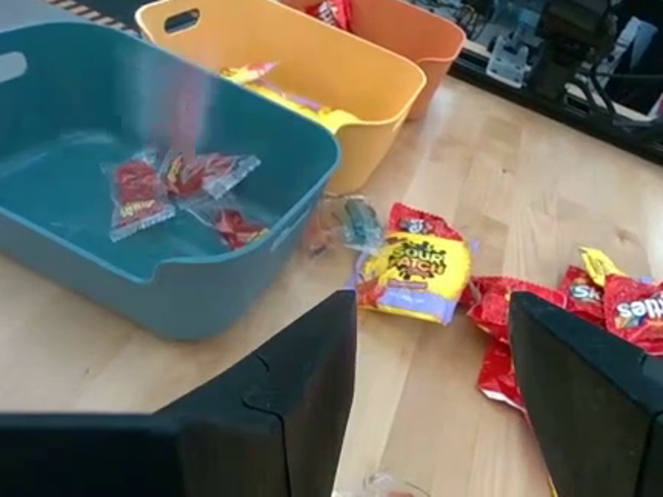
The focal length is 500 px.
Q: The yellow packet at 599,265, left or right of the fingertips, and how much?
A: 14.6 cm to the right
Q: Operator question: how far should I jog the arm left/right and up/down to center on the yellow bin at 336,68?
A: 6.7 cm to the left, 3.4 cm up
Q: Find the left/right offset of the teal bin at 34,103 relative to the tips of the gripper.
A: 23.9 cm to the left
